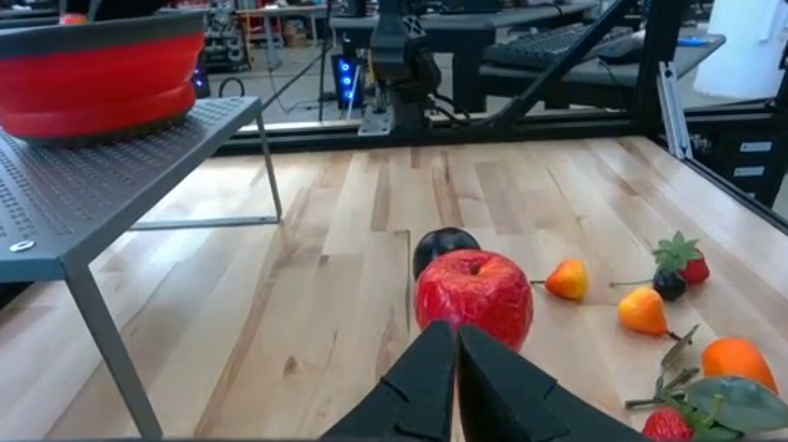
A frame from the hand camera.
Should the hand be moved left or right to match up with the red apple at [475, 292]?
right
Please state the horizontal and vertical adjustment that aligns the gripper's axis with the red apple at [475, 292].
right 3.0 cm; down 6.5 cm
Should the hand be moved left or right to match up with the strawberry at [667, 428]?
right
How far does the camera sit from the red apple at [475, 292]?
29.5 cm
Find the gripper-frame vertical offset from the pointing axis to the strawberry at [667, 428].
down 11.6 cm
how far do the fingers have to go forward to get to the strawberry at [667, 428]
11.1 cm
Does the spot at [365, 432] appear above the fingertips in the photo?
no
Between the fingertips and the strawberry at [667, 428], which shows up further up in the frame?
the fingertips
